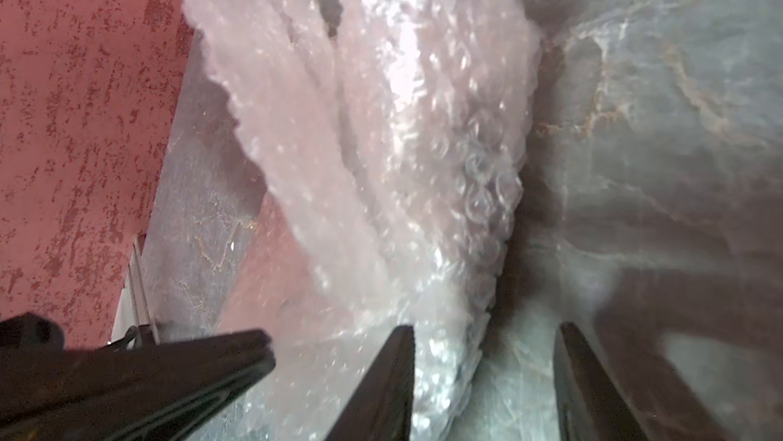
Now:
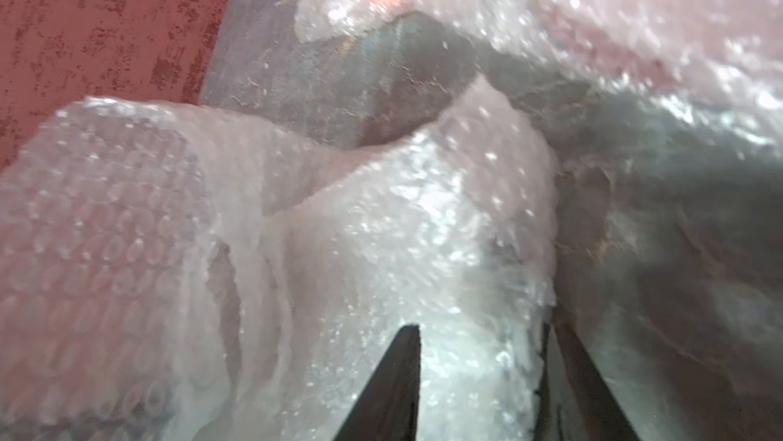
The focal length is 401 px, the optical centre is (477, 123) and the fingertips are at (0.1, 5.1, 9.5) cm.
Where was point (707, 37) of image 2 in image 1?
out of view
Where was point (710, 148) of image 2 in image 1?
out of view
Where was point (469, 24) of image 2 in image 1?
out of view
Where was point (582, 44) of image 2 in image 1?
out of view
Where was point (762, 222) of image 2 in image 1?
[772, 66]
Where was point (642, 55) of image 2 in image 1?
out of view
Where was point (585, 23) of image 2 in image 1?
out of view
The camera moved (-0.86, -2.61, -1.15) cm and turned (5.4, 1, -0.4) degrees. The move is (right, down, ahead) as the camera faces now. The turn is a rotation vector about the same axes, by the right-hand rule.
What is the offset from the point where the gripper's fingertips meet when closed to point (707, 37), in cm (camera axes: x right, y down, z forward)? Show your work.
Same point in image 1: out of view, so can't triangulate
Estimated depth ≈ 8.3 cm
Right of the camera = (x − centre x) × depth ÷ focal length = (707 − 477) × 8.3 ÷ 401 = 4.8 cm
Down from the camera = (y − centre y) × depth ÷ focal length = (37 − 123) × 8.3 ÷ 401 = -1.8 cm
Offset = (right, down, depth) − fingertips = (4.8, -1.8, 8.3) − (0.1, 5.1, 9.5) = (4.7, -6.9, -1.2) cm
Between the fingers? no
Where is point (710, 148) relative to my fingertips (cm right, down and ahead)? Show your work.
Same point in image 1: out of view, so can't triangulate
Estimated depth ≈ 11.2 cm
Right of the camera = (x − centre x) × depth ÷ focal length = (710 − 477) × 11.2 ÷ 401 = 6.5 cm
Down from the camera = (y − centre y) × depth ÷ focal length = (148 − 123) × 11.2 ÷ 401 = 0.7 cm
Offset = (right, down, depth) − fingertips = (6.5, 0.7, 11.2) − (0.1, 5.1, 9.5) = (6.4, -4.4, 1.7) cm
Between the fingers? no
